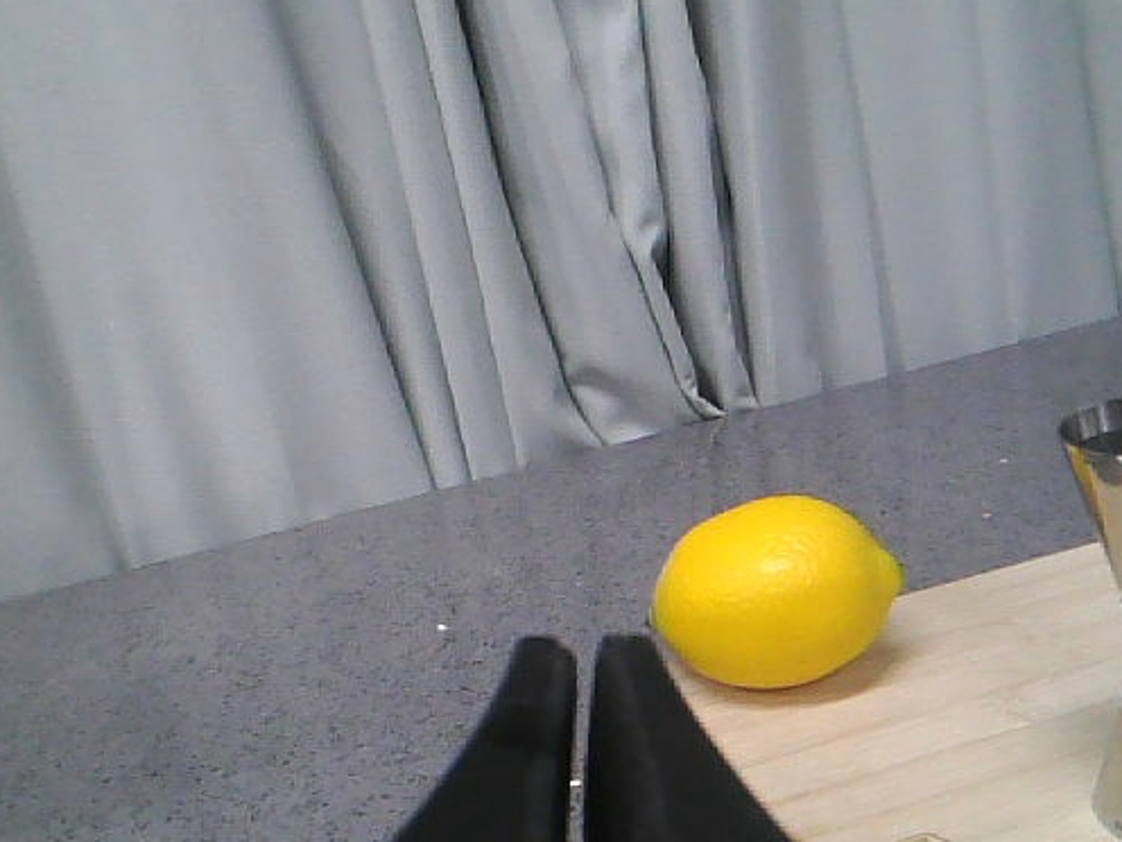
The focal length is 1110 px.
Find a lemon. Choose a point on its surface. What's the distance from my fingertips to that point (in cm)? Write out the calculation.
Where the fingertips would meet: pixel (581, 715), depth ≈ 11.6 cm
Lemon: pixel (781, 585), depth ≈ 37.6 cm
Forward = object depth − fingertip depth = 37.6 − 11.6 = 26.0 cm
Right of the fingertips ≈ 6.7 cm
Down from the fingertips ≈ 3.0 cm
Straight-line distance = √(forward² + right² + down²) = √(26.0² + 6.7² + 3.0²) = 27.0 cm
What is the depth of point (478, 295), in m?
0.705
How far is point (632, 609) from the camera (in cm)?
52.8
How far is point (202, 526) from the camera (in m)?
0.714
